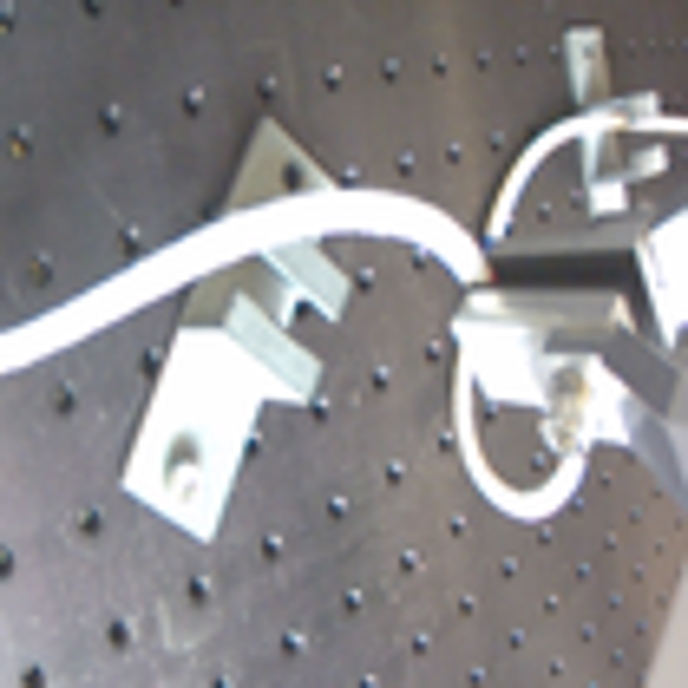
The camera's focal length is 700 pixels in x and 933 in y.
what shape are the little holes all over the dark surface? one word round
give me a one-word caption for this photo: hardware
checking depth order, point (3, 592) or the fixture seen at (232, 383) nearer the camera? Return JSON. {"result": "point (3, 592)"}
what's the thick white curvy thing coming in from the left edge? it's a white cable.
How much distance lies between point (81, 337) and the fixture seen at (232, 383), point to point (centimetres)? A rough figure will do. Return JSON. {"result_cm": 4}
